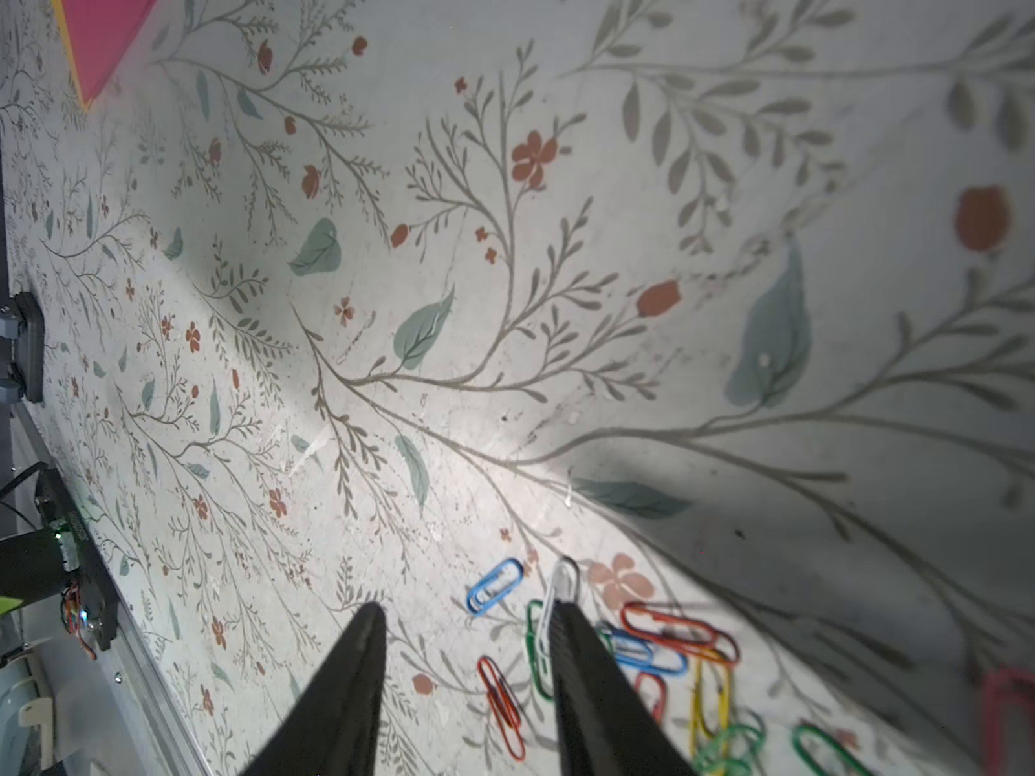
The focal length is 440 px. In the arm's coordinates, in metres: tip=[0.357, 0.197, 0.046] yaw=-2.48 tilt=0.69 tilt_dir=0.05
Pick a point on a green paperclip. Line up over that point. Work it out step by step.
Green paperclip: pixel (804, 729)
Going straight down, the gripper lands at: (546, 560)
Offset right in the image ≈ 0.060 m
Offset up in the image ≈ -0.017 m
Image right, in the arm's axes = (cos(yaw), sin(yaw)) = (cos(-2.48), sin(-2.48)) = (-0.789, -0.614)
Image up, in the arm's axes = (-sin(yaw), cos(yaw)) = (0.614, -0.789)
Move = offset right × image right + offset up × image up = 0.060 × (-0.789, -0.614) + (-0.017) × (0.614, -0.789) = (-0.058, -0.023) m
Target = tip + move = (0.357, 0.197) + (-0.058, -0.023) = (0.299, 0.174) m
Length of the move = √((-0.058)² + (-0.023)²) = 0.062 m
Already lined up (within 0.02 m)? 0.062 ≥ 0.02, so no
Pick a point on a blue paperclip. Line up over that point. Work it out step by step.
Blue paperclip: pixel (476, 602)
Going straight down, the gripper lands at: (546, 560)
Offset right in the image ≈ -0.025 m
Offset up in the image ≈ -0.021 m
Image right, in the arm's axes = (cos(yaw), sin(yaw)) = (cos(-2.48), sin(-2.48)) = (-0.789, -0.614)
Image up, in the arm's axes = (-sin(yaw), cos(yaw)) = (0.614, -0.789)
Move = offset right × image right + offset up × image up = -0.025 × (-0.789, -0.614) + (-0.021) × (0.614, -0.789) = (0.007, 0.032) m
Target = tip + move = (0.357, 0.197) + (0.007, 0.032) = (0.364, 0.229) m
Length of the move = √(0.007² + 0.032²) = 0.033 m
Already lined up (within 0.02 m)? 0.033 ≥ 0.02, so no
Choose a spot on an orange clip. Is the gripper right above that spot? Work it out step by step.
Orange clip: pixel (502, 701)
Going straight down, the gripper lands at: (546, 560)
Offset right in the image ≈ -0.016 m
Offset up in the image ≈ -0.050 m
Image right, in the arm's axes = (cos(yaw), sin(yaw)) = (cos(-2.48), sin(-2.48)) = (-0.789, -0.614)
Image up, in the arm's axes = (-sin(yaw), cos(yaw)) = (0.614, -0.789)
Move = offset right × image right + offset up × image up = -0.016 × (-0.789, -0.614) + (-0.050) × (0.614, -0.789) = (-0.018, 0.049) m
Target = tip + move = (0.357, 0.197) + (-0.018, 0.049) = (0.339, 0.246) m
Length of the move = √((-0.018)² + 0.049²) = 0.052 m
Lined up (within 0.02 m)? 0.052 ≥ 0.02, so no
